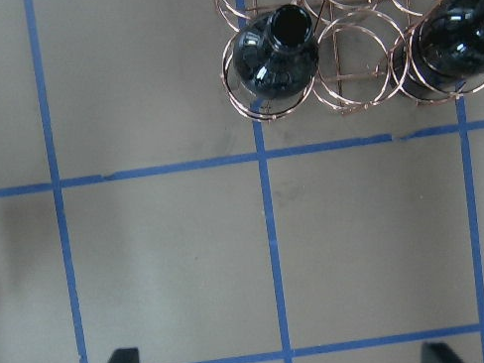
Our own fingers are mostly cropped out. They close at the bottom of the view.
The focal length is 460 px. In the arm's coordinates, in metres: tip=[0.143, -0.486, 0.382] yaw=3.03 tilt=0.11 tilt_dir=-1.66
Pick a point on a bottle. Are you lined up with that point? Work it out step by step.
Bottle: at (268, 61)
Where the gripper would land: (255, 234)
Gap right in the image: about 0.009 m
Gap up in the image: about 0.151 m
Image right, in the arm's axes = (cos(yaw), sin(yaw)) = (cos(3.03), sin(3.03)) = (-0.994, 0.111)
Image up, in the arm's axes = (-sin(yaw), cos(yaw)) = (-0.111, -0.994)
Move = gap right * image right + gap up * image up = 0.009 * (-0.994, 0.111) + 0.151 * (-0.111, -0.994) = (-0.026, -0.149) m
Target = tip + move = (0.143, -0.486) + (-0.026, -0.149) = (0.117, -0.635) m
Distance to move = sqrt((-0.026)^2 + (-0.149)^2) = 0.151 m
Lined up (within 0.02 m)? 0.151 >= 0.02, so no
